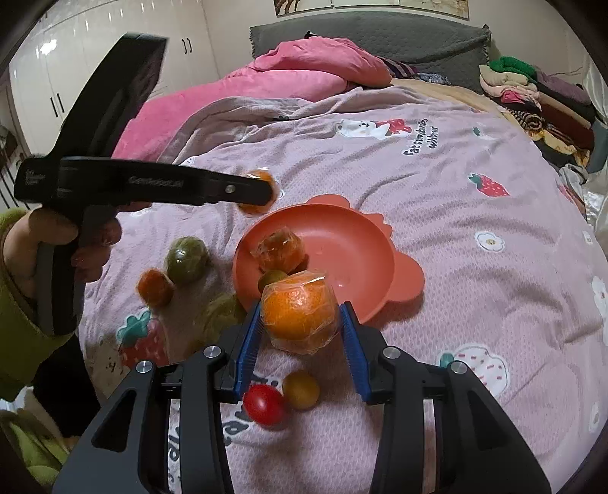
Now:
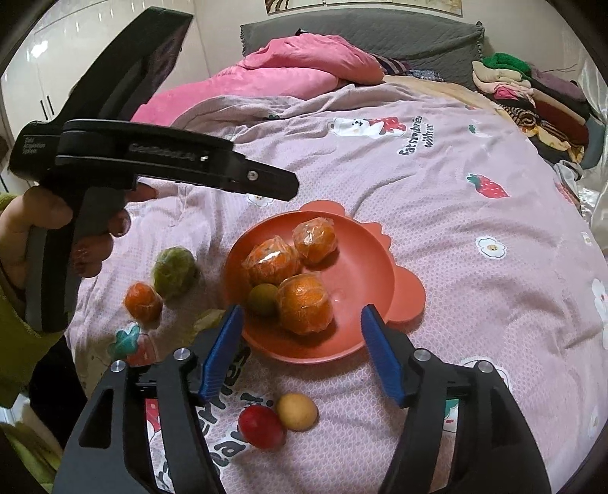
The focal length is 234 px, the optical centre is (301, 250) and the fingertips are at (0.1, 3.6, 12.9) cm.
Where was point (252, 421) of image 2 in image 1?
[256, 402]
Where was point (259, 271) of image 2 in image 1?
[267, 258]
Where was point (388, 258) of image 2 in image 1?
[390, 245]
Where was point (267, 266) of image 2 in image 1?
[275, 253]
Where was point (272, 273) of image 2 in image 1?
[279, 260]
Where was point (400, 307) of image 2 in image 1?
[398, 292]
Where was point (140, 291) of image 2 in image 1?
[153, 277]
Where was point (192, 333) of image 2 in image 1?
[203, 314]
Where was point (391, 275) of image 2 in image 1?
[391, 261]
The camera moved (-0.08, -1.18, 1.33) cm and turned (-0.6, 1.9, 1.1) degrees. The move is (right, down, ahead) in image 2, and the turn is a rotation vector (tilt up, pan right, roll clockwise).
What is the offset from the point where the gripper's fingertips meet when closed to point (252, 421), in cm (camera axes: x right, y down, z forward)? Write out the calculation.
Match in image 1: (256, 402)
Lens distortion: too large to triangulate
Estimated depth ≈ 11.5 cm
Right of the camera ≈ -3.1 cm
Down from the camera ≈ 10.8 cm
Offset = (right, down, depth) − fingertips = (-3.1, 10.8, 11.5) − (0.1, 3.6, 12.9) = (-3.2, 7.2, -1.4) cm
Would the fingertips close on that exact spot? no
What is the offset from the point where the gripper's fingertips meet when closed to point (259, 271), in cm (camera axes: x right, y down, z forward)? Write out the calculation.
Match in image 1: (267, 258)
Lens distortion: small
Corrected for the turn = (267, 258) rotated by (0.6, -1.9, -1.1) degrees = (259, 256)
Shift in y = 256 − 271 = -15 px
Pixels from centre = 256 − 250 = 6 px
Depth = (focal length × move down − pixels from centre × move ahead) / shift = (234 × (-1.18) − 6 × 1.33) / (-15) = (-276.12 − 7.98) / (-15) = -284.1 / (-15) = 18.9 cm
Right of the camera = (x − centre x) × depth / focal length = (259 − 301) × 18.9 / 234 = -3.4 cm
Down from the camera = (y − centre y) × depth / focal length = (271 − 250) × 18.9 / 234 = 1.7 cm
Offset = (right, down, depth) − fingertips = (-3.4, 1.7, 18.9) − (0.1, 3.6, 12.9) = (-3.5, -1.9, 6.0) cm
Would the fingertips close on that exact spot? no
